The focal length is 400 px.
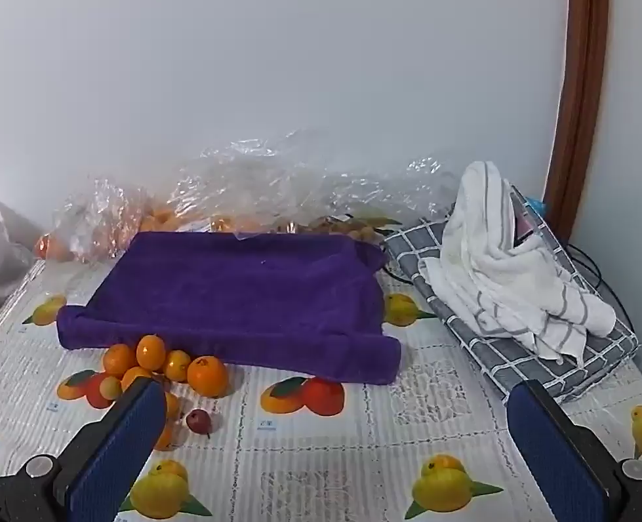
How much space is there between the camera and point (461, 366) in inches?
16.20

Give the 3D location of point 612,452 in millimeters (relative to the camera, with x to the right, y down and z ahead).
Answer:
(288, 190, 289)

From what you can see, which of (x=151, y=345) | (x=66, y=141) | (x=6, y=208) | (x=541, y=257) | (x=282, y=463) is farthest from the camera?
(x=6, y=208)

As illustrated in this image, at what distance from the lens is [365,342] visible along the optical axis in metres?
0.399

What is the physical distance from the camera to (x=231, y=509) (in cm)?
28.2

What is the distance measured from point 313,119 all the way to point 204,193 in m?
0.208

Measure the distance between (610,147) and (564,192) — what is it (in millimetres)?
137

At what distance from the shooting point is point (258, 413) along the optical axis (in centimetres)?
36.9

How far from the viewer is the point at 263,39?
0.545 meters

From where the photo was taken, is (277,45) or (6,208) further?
(6,208)

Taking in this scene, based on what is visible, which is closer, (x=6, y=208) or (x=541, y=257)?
(x=541, y=257)

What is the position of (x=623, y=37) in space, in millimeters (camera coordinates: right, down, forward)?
(470, -355, 425)

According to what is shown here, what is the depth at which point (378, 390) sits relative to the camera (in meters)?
0.389

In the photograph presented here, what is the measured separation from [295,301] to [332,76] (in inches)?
13.72

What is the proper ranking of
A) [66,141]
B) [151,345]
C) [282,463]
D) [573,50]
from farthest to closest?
[66,141] → [573,50] → [151,345] → [282,463]

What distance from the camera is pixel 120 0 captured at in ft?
1.607

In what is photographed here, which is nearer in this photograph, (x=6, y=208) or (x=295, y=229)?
(x=295, y=229)

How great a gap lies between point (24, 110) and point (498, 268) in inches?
32.50

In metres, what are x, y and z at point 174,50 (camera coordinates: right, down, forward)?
(-0.234, -0.331, 0.546)

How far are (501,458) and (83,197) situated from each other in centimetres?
67.9

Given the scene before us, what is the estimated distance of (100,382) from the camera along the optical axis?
39.1cm

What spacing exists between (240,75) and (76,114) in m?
0.309

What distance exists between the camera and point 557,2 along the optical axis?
493 millimetres
